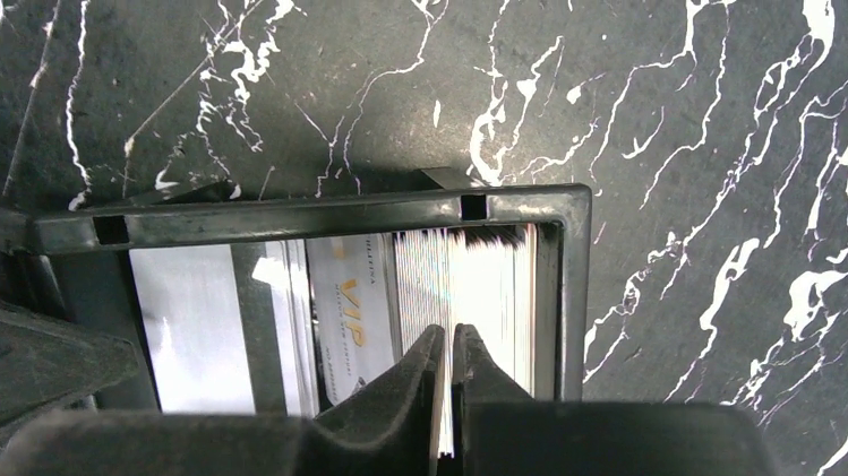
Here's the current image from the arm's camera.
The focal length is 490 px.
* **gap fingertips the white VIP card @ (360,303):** 53 mm
